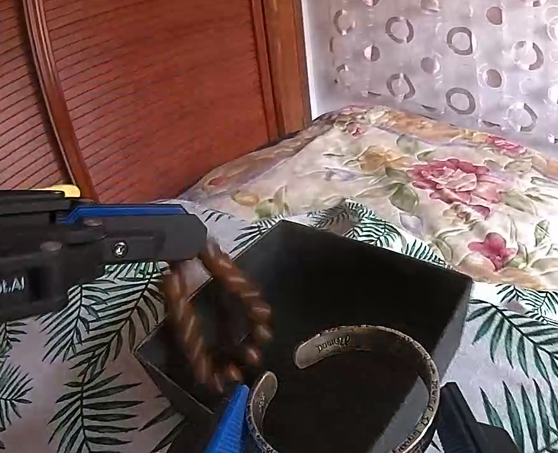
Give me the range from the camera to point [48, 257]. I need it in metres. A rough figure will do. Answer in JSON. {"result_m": 0.1}
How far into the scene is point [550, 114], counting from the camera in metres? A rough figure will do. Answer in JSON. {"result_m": 1.5}
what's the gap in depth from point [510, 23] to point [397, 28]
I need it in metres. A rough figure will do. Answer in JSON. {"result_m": 0.4}
